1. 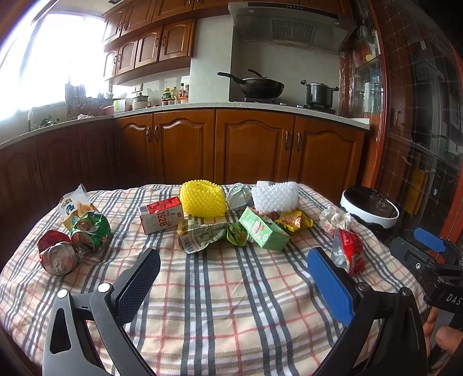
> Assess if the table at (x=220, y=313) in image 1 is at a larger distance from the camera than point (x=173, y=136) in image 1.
No
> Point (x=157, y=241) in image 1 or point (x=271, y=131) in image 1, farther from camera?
point (x=271, y=131) in image 1
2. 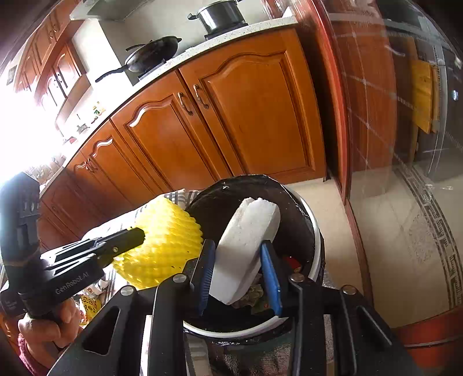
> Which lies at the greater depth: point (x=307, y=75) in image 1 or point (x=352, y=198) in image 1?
point (x=307, y=75) in image 1
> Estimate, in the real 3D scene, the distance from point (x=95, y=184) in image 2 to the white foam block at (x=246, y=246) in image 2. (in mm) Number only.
1348
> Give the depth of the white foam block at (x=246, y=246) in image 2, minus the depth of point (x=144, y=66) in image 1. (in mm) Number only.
-1068
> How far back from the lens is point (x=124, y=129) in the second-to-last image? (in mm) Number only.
1204
